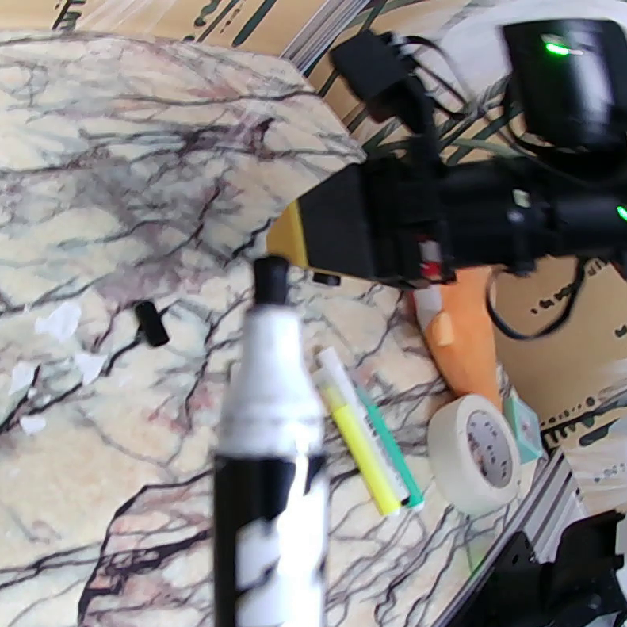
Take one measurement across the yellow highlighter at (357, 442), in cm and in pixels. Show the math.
Real span ≈ 12.5 cm
Endpoints: (323, 373), (393, 514)
Span in pixels = sqrt((393 - 323)^2 + (514 - 373)^2) = 157 px
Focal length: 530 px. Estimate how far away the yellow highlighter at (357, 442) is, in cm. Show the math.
Distance = focal length * real span / span in pixels = 530 * 12.5 / 157 = 42.2 cm
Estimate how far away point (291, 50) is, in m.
0.717
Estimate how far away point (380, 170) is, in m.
0.236
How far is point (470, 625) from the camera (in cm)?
40.3
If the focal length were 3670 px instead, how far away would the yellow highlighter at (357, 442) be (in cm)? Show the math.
Distance = focal length * real span / span in pixels = 3670 * 12.5 / 157 = 292.2 cm
